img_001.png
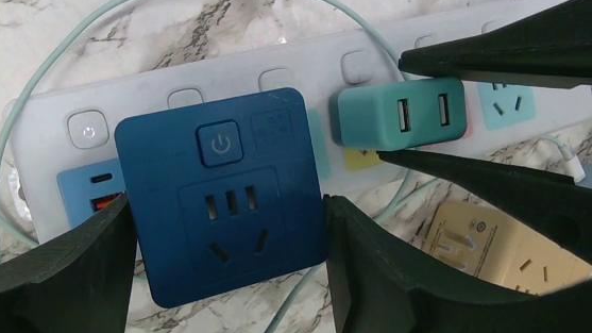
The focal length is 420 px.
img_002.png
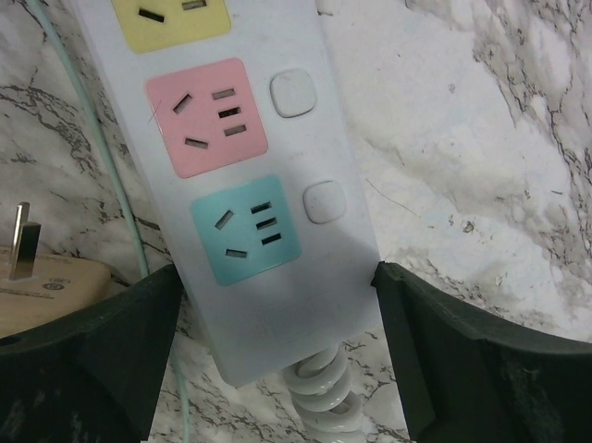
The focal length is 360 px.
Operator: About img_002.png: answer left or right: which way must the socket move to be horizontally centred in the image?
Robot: Right.
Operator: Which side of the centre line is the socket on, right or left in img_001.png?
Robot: Right.
